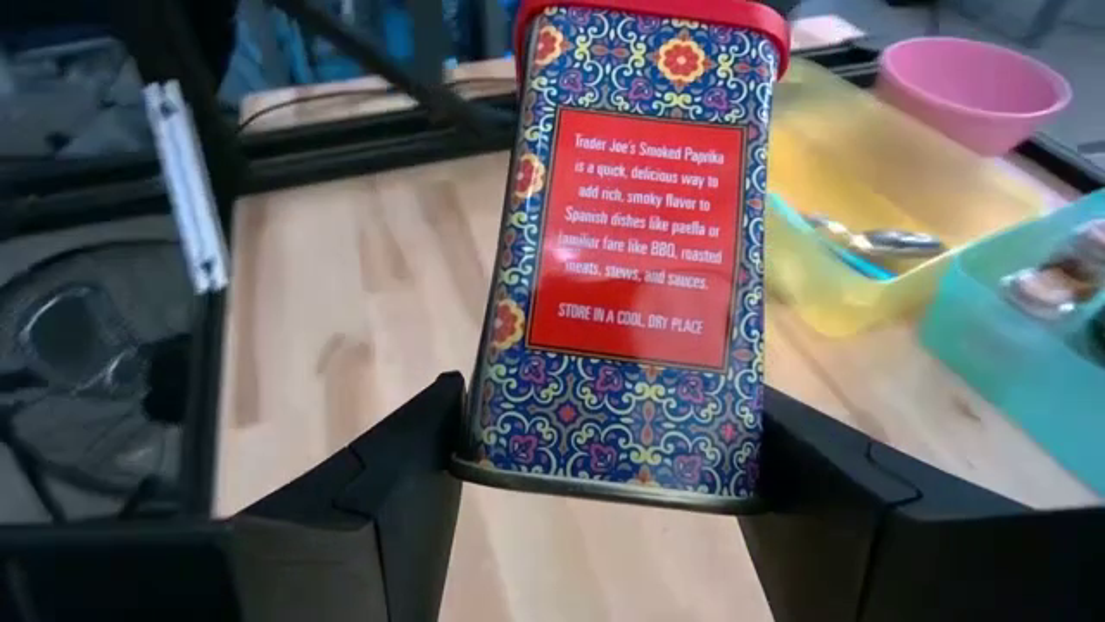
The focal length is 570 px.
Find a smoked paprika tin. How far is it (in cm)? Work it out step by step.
Pixel: (615, 396)
Endpoints: (502, 230), (764, 260)
Span in pixels = √((764 − 502)² + (260 − 230)²) = 264 px
True span ≈ 3.9 cm
Depth = focal length × true span / span in pixels = 570 × 3.9 / 264 = 8.4 cm
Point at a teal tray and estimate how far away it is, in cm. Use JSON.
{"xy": [1019, 356], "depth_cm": 32.7}
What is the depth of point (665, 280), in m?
0.08
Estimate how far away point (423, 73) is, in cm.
47.0
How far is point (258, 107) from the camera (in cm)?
58.2
